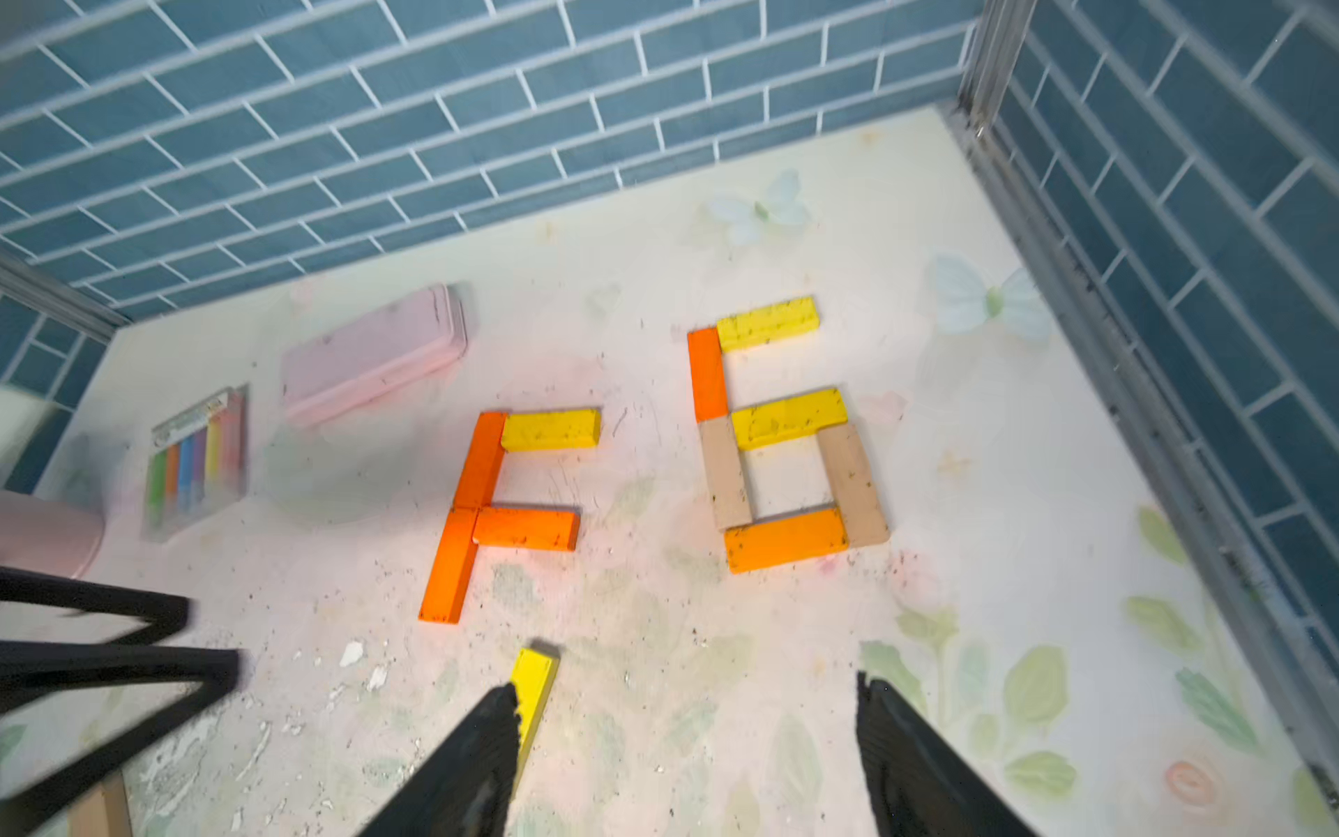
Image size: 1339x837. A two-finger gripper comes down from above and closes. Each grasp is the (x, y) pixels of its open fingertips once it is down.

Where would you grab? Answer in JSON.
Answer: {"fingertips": [[759, 467], [774, 391]]}

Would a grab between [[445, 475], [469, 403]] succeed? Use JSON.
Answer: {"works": false, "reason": "misses"}

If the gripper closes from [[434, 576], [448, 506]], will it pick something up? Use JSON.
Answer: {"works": false, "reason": "finger_hits_object"}

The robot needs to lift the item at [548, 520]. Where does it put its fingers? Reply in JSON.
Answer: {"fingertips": [[525, 569], [533, 497]]}

